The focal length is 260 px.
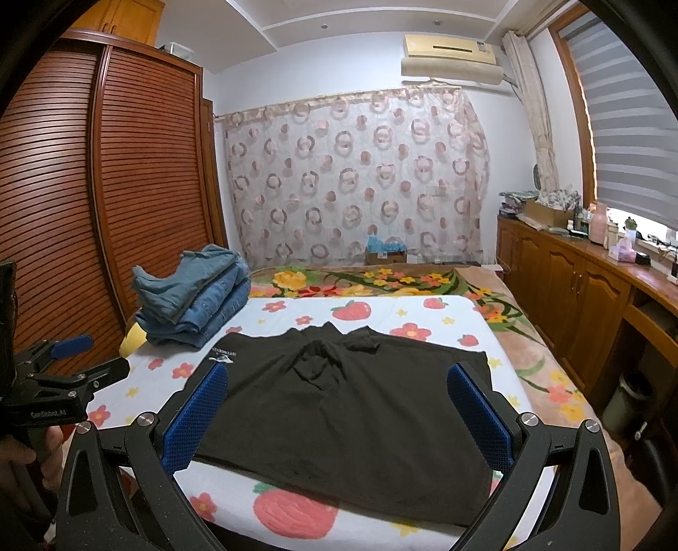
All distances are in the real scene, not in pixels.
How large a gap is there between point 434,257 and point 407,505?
7.206 ft

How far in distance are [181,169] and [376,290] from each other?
3.853 feet

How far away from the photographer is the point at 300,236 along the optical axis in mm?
2333

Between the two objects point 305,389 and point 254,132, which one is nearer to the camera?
point 305,389

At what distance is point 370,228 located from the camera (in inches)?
86.32

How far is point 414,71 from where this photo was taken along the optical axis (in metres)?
1.502

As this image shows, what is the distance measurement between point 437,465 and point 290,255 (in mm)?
2357

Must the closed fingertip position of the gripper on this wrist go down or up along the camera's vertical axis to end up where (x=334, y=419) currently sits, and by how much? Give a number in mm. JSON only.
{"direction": "down", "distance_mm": 74}

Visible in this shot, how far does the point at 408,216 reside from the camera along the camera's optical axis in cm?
208.3

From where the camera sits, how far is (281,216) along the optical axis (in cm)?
229.3

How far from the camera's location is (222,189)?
7.162 ft

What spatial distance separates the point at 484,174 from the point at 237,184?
2189 millimetres

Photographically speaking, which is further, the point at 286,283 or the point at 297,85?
the point at 297,85

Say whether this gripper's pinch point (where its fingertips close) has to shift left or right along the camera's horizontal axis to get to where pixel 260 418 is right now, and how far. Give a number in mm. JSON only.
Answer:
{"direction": "left", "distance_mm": 69}

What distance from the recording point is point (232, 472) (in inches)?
6.23

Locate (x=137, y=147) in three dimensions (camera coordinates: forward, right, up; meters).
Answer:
(0.776, -0.857, 0.618)

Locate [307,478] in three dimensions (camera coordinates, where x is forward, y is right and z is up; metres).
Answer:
(0.155, -0.020, -0.135)

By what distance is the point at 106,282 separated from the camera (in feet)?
2.172

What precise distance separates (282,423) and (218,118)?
8.870 ft

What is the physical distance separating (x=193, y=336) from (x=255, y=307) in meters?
0.141

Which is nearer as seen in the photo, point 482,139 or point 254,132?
point 482,139

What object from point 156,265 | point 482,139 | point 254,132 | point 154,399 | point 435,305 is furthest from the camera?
point 254,132

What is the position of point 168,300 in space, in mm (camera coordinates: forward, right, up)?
(317, -233, -13)

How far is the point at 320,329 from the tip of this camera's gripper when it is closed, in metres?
0.222

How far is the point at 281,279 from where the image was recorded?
4.471 feet

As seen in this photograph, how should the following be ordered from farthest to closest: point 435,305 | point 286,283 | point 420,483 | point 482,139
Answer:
1. point 482,139
2. point 286,283
3. point 435,305
4. point 420,483

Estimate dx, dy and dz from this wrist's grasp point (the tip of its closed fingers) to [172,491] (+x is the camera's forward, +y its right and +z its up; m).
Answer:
(-0.092, -0.037, -0.008)
